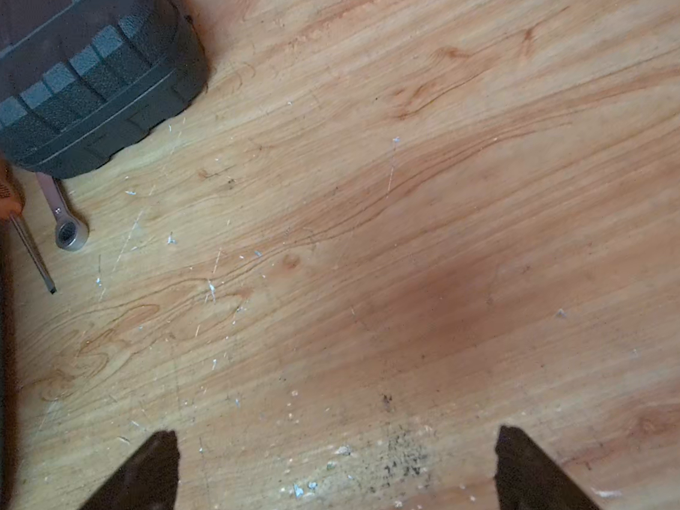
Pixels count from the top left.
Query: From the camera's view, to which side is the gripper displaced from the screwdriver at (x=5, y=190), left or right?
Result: right
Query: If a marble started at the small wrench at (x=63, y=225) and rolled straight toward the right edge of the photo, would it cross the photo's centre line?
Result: yes
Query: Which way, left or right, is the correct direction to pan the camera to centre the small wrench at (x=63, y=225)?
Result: left
